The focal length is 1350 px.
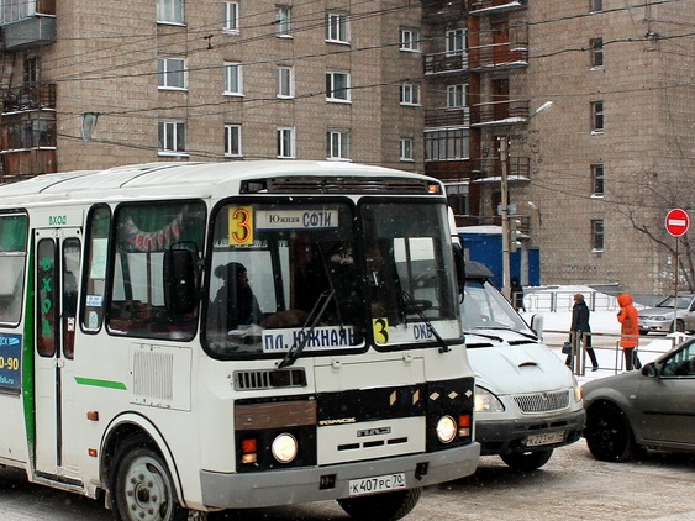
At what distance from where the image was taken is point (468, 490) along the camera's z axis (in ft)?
41.1

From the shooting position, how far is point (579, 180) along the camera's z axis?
55.7 m

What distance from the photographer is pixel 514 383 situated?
12.7m

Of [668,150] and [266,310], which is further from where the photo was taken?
[668,150]

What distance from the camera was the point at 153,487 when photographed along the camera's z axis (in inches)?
369

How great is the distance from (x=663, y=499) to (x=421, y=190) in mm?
3868

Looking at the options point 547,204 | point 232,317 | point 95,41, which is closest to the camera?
point 232,317

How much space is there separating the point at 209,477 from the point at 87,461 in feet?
5.32

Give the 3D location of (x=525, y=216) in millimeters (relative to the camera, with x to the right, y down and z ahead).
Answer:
(7508, -1869, 57794)

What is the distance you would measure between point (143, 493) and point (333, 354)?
5.65 feet

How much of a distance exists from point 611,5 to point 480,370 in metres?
43.0

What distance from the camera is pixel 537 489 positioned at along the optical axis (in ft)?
40.9

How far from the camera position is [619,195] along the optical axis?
5384 centimetres

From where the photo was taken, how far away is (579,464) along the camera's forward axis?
14.0m

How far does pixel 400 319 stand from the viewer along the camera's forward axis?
31.1 ft

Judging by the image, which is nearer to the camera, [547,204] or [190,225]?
[190,225]

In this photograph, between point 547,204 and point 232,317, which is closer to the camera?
point 232,317

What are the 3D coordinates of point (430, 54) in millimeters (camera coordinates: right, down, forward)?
(3735, -9309, 61184)

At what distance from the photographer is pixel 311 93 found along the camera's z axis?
53.1 meters

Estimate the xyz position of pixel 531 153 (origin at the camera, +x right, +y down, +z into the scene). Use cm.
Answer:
(777, -453, 5768)

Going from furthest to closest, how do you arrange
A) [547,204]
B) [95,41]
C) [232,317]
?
1. [547,204]
2. [95,41]
3. [232,317]

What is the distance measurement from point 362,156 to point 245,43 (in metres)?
7.50

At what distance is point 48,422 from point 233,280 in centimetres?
250
